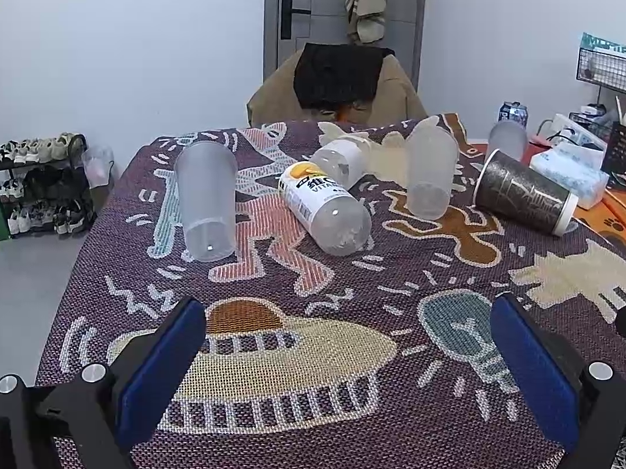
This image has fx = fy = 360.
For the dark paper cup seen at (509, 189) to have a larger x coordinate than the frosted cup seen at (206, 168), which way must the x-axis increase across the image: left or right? right
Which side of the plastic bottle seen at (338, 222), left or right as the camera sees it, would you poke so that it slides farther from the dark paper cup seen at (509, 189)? right
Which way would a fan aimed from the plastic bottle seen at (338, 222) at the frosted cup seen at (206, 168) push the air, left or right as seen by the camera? left
